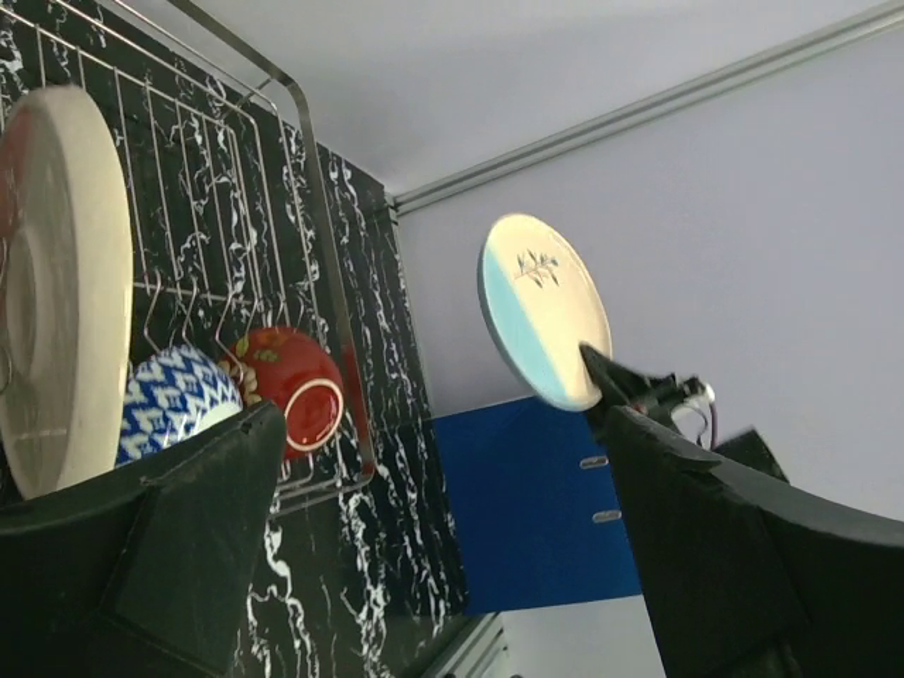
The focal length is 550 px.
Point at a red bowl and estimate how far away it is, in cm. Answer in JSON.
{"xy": [284, 367], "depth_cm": 42.8}
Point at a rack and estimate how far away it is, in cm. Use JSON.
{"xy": [202, 161], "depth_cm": 56.0}
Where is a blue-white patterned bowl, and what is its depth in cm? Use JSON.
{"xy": [180, 394], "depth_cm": 32.8}
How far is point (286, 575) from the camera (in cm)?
51.9
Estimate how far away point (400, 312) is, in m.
0.888
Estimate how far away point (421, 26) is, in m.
0.596
